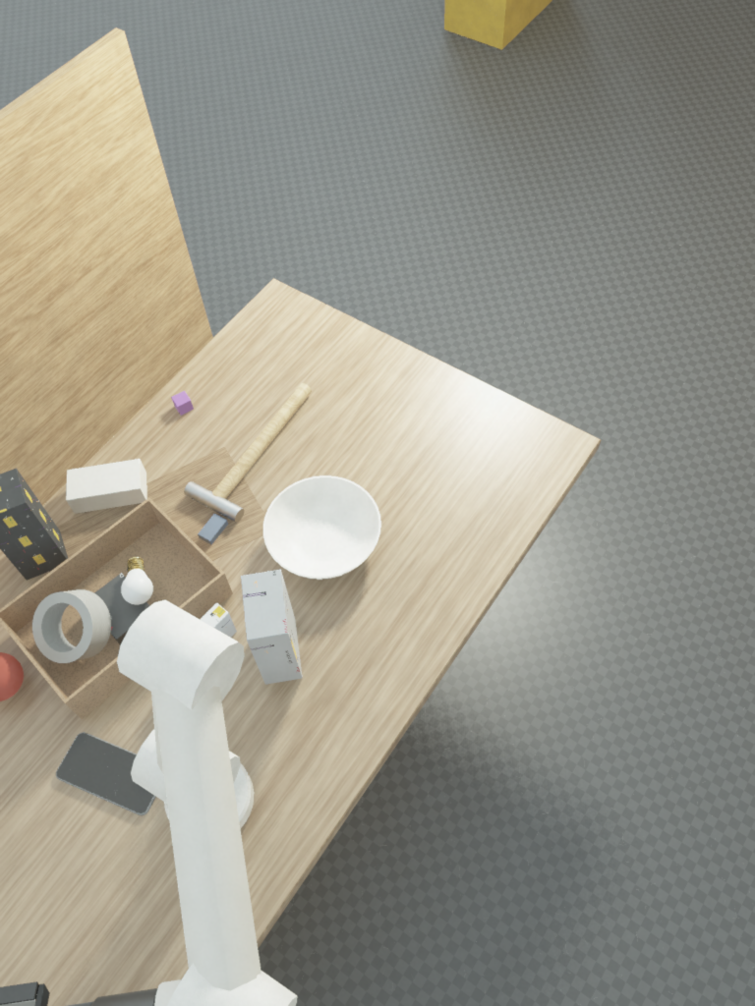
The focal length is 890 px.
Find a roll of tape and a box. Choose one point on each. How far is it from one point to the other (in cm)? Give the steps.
Roll of tape: pixel (52, 628), depth ≈ 140.0 cm
Box: pixel (270, 627), depth ≈ 123.8 cm
Difference across the image ≈ 36.4 cm
Depth difference = 140.0 - 123.8 = 16.2 cm
Straight-line distance = sqrt(difference across the image^2 + depth difference^2) = sqrt(36.4^2 + 16.2^2) = 39.8 cm
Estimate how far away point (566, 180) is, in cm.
289.1
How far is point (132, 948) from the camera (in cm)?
119.3
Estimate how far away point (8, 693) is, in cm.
134.8
